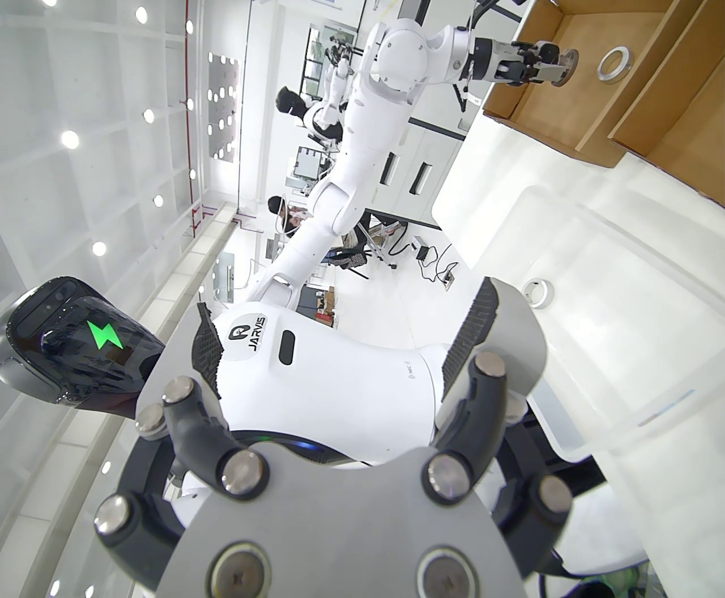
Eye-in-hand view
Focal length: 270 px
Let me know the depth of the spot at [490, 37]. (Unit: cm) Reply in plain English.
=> The distance between the lens and the spot at [490, 37] is 77.7 cm.
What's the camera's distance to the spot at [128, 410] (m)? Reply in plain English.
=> From where the picture was taken, the spot at [128, 410] is about 0.446 m away.
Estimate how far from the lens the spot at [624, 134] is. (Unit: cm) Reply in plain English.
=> The range from the camera to the spot at [624, 134] is 28.6 cm.
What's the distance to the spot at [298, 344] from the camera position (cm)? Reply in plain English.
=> Along the camera's viewing axis, the spot at [298, 344] is 44.6 cm out.
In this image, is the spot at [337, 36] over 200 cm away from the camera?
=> yes
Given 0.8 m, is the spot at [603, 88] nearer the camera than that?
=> yes
